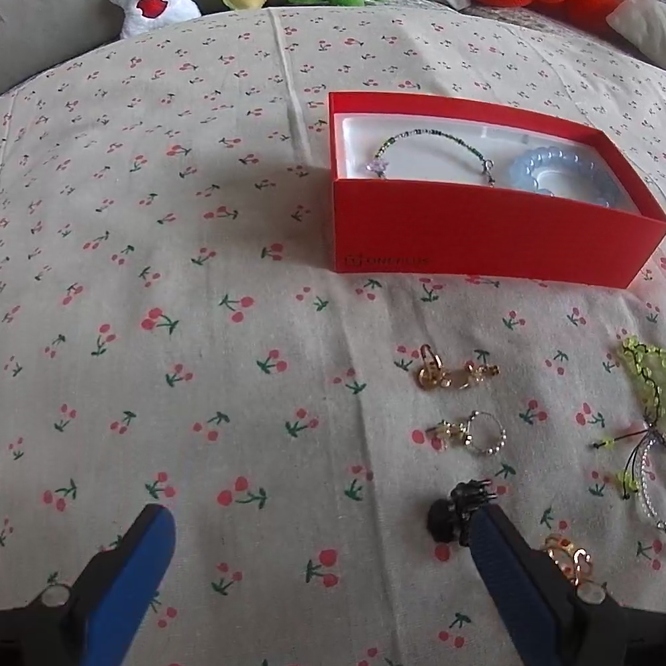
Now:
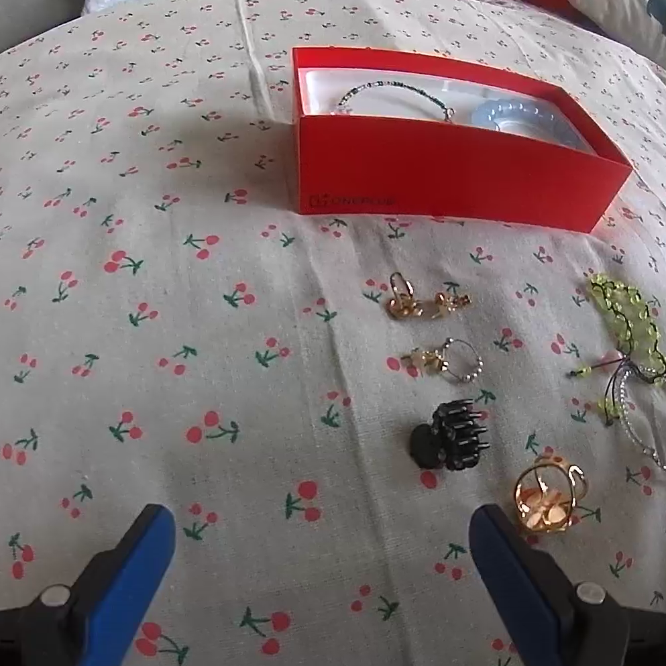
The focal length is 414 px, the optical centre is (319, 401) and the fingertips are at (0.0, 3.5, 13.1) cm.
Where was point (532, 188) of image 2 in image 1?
[569, 246]
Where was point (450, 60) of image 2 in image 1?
[489, 102]
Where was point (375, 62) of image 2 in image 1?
[413, 107]
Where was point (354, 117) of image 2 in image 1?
[390, 181]
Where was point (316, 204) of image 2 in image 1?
[352, 263]
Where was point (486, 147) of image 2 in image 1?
[524, 208]
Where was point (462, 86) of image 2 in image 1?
[501, 132]
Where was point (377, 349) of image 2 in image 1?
[403, 422]
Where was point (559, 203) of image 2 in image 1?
[595, 260]
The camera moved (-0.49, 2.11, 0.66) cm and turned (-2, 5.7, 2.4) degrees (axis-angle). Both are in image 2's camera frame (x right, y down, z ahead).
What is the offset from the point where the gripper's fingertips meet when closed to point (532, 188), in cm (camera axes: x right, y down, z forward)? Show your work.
In image 1: (569, 246)
Lens distortion: too large to triangulate
Depth ≈ 16.9 cm
Right of the camera ≈ 10.8 cm
Down from the camera ≈ -10.8 cm
Offset = (right, down, depth) - fingertips = (10.8, -10.8, 16.9) - (0.0, 3.5, 13.1) = (10.8, -14.3, 3.8) cm
Between the fingers? no
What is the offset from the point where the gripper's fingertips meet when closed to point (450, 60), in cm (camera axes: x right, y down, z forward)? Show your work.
In image 1: (489, 102)
Lens distortion: too large to triangulate
Depth ≈ 17.4 cm
Right of the camera ≈ 7.8 cm
Down from the camera ≈ -20.2 cm
Offset = (right, down, depth) - fingertips = (7.8, -20.2, 17.4) - (0.0, 3.5, 13.1) = (7.8, -23.7, 4.3) cm
Between the fingers? no
